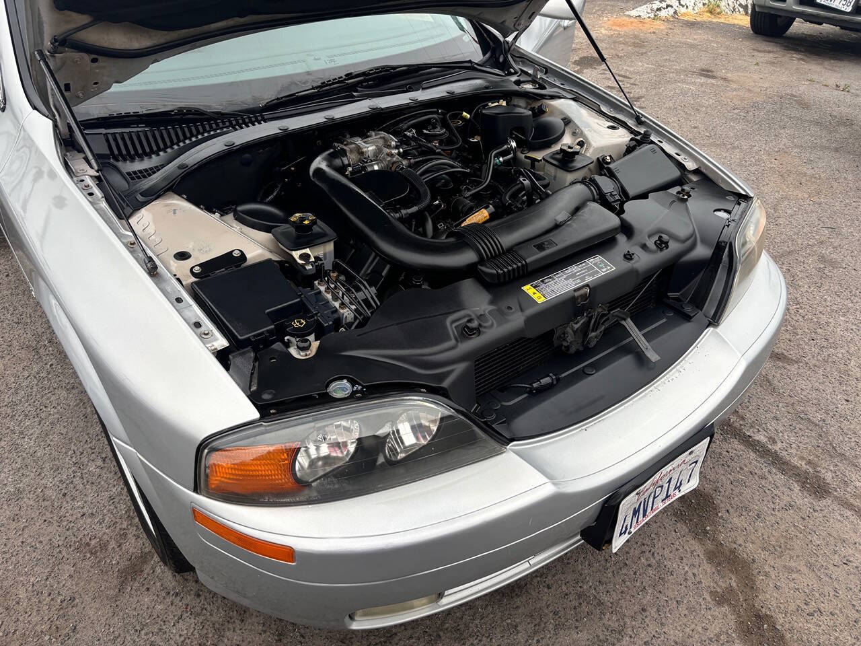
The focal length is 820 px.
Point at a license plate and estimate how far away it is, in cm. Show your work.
Location: (658, 492)
Edge pixels: (612, 541), (710, 439)
Size in the image = √((710 − 612)² + (541 − 439)²) = 141 px
Physical size ≈ 27.8 cm
Depth = focal length × physical size ÷ size in the image = 820 × 27.8 ÷ 141 = 161.7 cm
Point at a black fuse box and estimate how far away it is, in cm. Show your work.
Location: (251, 302)
Edge pixels: (194, 295), (305, 308)
Size in the image = √((305 − 194)² + (308 − 295)²) = 112 px
Physical size ≈ 20.8 cm
Depth = focal length × physical size ÷ size in the image = 820 × 20.8 ÷ 112 = 152.3 cm
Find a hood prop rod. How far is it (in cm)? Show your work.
Location: (89, 154)
Edge pixels: (33, 52), (154, 274)
Size in the image = √((154 − 33)² + (274 − 52)²) = 253 px
Physical size ≈ 51.2 cm
Depth = focal length × physical size ÷ size in the image = 820 × 51.2 ÷ 253 = 165.9 cm
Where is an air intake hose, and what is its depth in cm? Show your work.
Location: (442, 248)
Edge pixels: (311, 175), (592, 199)
Size in the image = √((592 − 311)² + (199 − 175)²) = 282 px
Physical size ≈ 59.5 cm
Depth = focal length × physical size ÷ size in the image = 820 × 59.5 ÷ 282 = 173.0 cm
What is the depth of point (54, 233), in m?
1.61
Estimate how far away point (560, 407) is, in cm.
157.2
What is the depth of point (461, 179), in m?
2.08
